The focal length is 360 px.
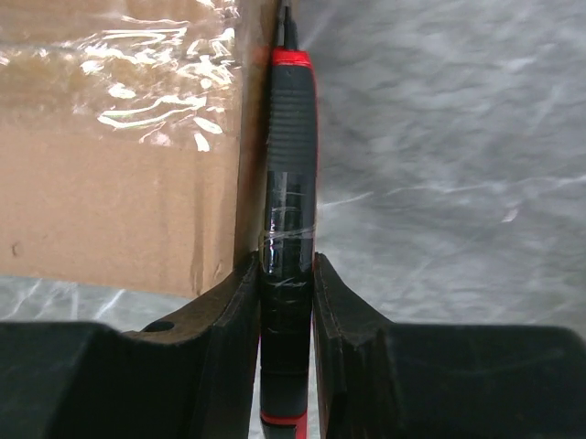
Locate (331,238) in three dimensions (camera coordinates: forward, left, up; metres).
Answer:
(0.230, -0.020, -0.013)

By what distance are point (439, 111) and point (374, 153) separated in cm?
4.1

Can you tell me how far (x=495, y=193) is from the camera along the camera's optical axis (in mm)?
210

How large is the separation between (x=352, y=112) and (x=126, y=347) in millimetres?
186

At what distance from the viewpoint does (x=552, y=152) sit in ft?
0.65

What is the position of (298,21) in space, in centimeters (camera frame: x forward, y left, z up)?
(18.8, 0.1, 10.3)

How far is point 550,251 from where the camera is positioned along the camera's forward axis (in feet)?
0.72

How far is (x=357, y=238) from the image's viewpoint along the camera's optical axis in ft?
0.75

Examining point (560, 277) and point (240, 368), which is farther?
point (560, 277)

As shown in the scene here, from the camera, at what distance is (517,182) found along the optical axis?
206 mm

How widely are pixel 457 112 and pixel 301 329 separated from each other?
0.15m

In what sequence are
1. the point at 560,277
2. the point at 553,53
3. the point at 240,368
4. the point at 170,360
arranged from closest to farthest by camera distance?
the point at 170,360 < the point at 240,368 < the point at 553,53 < the point at 560,277

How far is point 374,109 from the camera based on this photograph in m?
0.20

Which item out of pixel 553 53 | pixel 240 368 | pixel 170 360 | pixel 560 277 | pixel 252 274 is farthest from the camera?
pixel 560 277

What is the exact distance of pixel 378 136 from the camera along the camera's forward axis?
20.5 cm

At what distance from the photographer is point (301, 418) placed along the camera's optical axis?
0.12 meters

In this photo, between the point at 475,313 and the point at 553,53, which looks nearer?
the point at 553,53

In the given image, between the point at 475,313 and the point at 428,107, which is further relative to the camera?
the point at 475,313

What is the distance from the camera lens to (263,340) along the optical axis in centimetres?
11.7

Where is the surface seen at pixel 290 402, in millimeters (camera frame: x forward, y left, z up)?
(117, 3, -61)

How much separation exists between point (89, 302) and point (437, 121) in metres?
0.27

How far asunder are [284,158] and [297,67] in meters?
0.03

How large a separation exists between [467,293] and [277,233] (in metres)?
0.17
